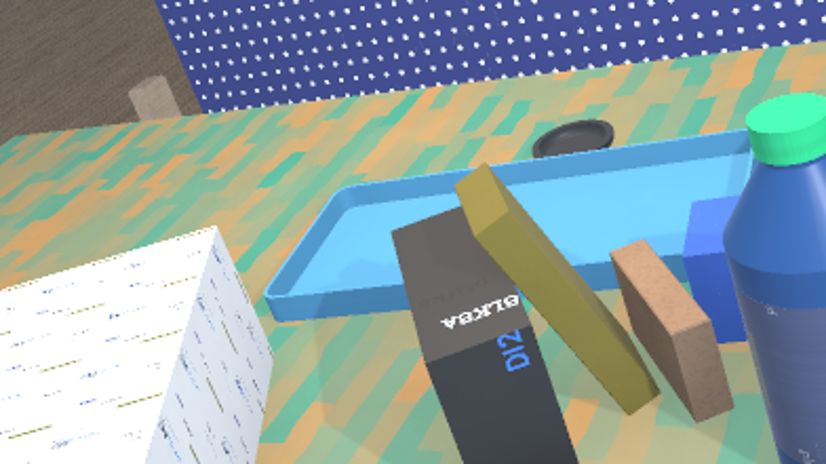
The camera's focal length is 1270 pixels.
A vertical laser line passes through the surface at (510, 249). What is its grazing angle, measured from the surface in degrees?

approximately 0°

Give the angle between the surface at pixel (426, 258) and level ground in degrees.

approximately 0°

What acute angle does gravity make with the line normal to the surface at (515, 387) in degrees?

approximately 90°

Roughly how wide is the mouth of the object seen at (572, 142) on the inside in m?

approximately 0.046m

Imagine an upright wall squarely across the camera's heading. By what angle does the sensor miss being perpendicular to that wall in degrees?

approximately 64°

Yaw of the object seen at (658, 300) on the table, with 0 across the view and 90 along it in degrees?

approximately 79°

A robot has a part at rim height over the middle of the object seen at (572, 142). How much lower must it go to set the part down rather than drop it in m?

approximately 0.007m

